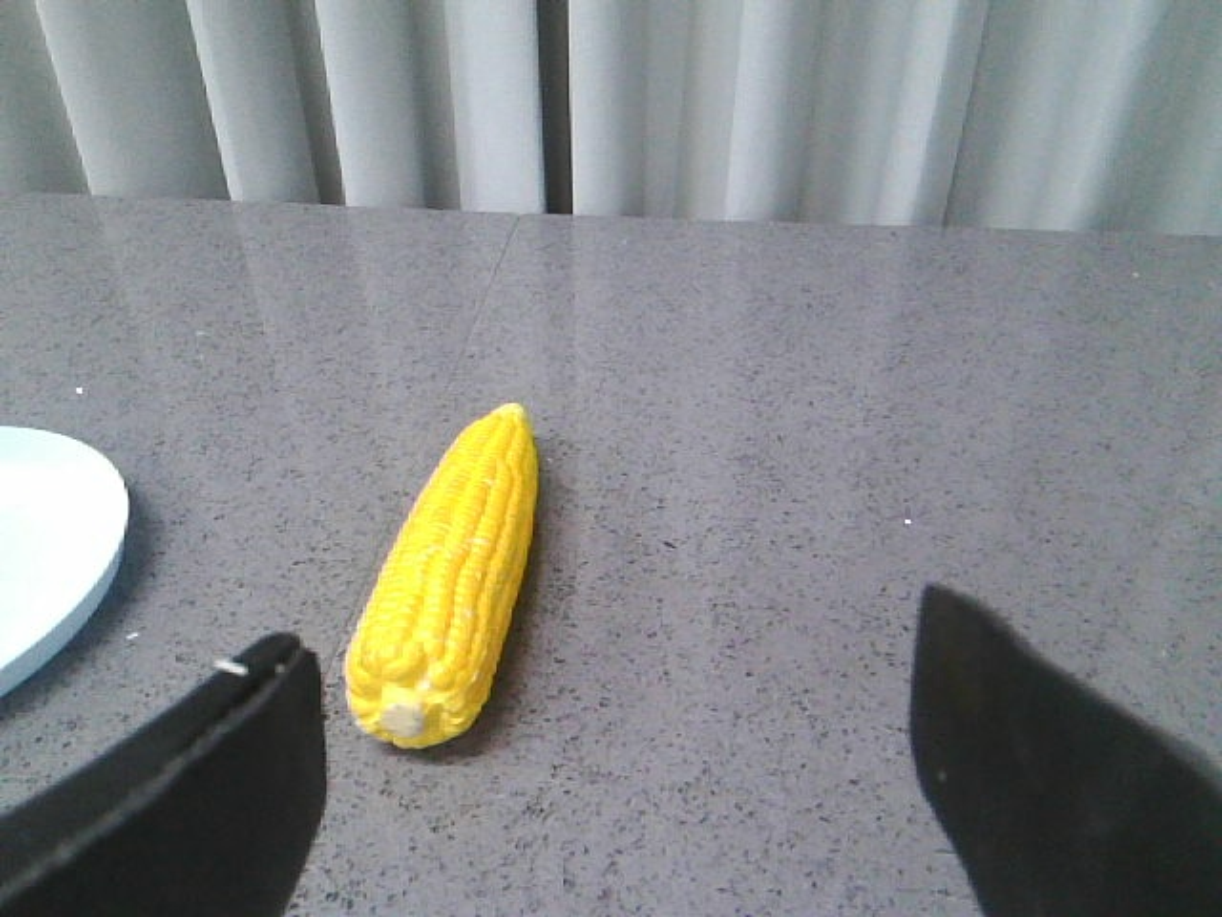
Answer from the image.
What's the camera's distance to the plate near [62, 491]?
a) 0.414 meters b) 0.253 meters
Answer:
a) 0.414 meters
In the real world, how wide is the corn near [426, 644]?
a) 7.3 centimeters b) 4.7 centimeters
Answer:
b) 4.7 centimeters
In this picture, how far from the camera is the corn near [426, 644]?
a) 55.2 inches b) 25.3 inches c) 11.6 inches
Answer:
c) 11.6 inches
